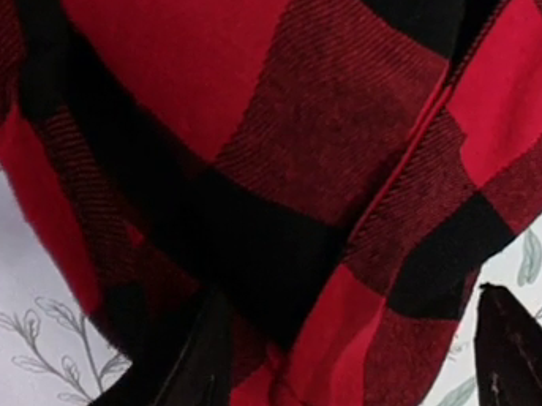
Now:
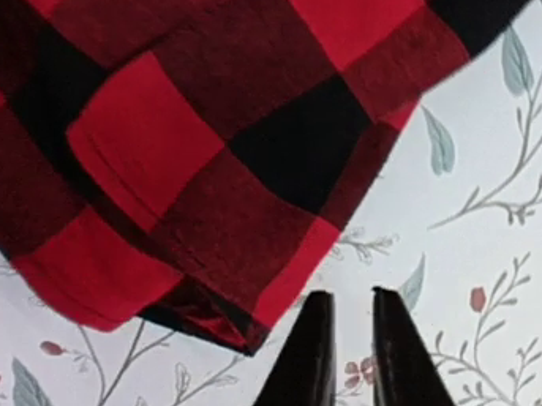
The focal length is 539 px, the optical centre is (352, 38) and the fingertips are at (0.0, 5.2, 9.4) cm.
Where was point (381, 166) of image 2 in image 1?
[478, 277]
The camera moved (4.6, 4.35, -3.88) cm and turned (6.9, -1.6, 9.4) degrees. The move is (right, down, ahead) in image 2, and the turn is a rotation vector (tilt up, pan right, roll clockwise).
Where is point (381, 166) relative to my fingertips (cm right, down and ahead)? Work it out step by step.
Match in image 1: (478, 277)
Lens distortion: too large to triangulate
Estimated depth ≈ 17.2 cm
Right of the camera = (x − centre x) × depth / focal length = (381 − 352) × 17.2 / 539 = 0.9 cm
Down from the camera = (y − centre y) × depth / focal length = (166 − 38) × 17.2 / 539 = 4.1 cm
From the fingertips = (right, down, depth) − fingertips = (0.9, 4.1, 17.2) − (0.0, 5.2, 9.4) = (0.9, -1.1, 7.8) cm
Between the fingers? no
